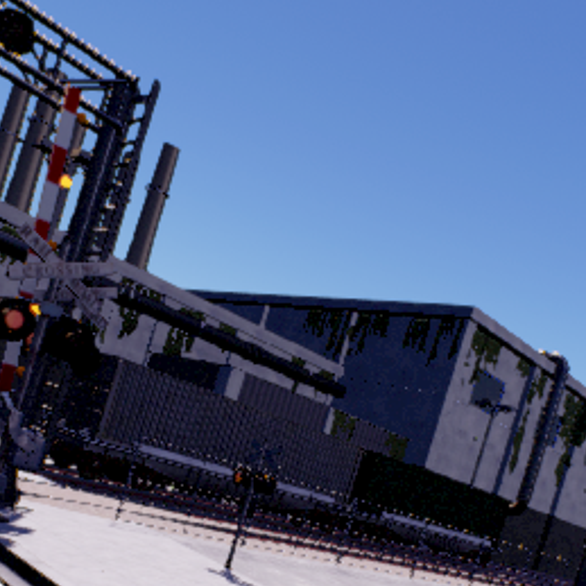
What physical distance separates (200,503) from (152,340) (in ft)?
65.0

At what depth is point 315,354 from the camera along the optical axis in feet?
171

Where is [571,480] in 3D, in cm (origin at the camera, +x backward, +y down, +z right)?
(-6135, 1648, 2411)

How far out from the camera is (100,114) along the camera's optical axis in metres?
14.9

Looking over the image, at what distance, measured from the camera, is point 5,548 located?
1015 cm

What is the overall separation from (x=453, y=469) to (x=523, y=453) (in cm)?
936

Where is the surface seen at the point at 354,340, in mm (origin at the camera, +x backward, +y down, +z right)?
(-54840, 3948, 4528)

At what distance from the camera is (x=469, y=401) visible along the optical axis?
49.9 m

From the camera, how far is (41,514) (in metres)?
14.0

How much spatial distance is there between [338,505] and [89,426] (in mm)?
11634

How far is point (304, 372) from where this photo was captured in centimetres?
5043

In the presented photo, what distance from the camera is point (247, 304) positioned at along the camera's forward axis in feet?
212

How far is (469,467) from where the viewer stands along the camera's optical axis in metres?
50.3

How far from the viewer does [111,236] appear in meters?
15.1

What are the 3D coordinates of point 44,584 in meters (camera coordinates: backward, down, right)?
(-9.12, 3.95, -3.39)
